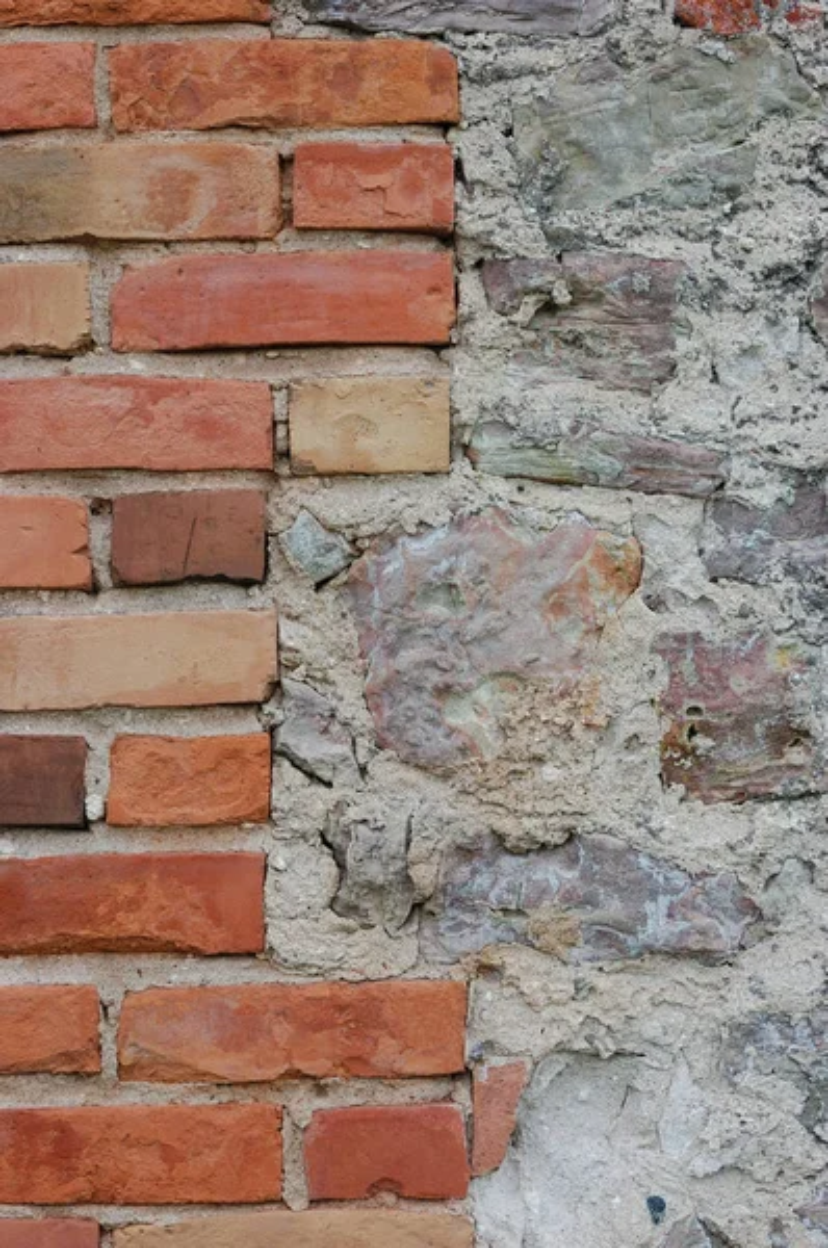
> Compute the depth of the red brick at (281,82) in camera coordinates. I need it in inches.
About 56.7 in.
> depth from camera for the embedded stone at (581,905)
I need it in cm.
About 143.5 cm.
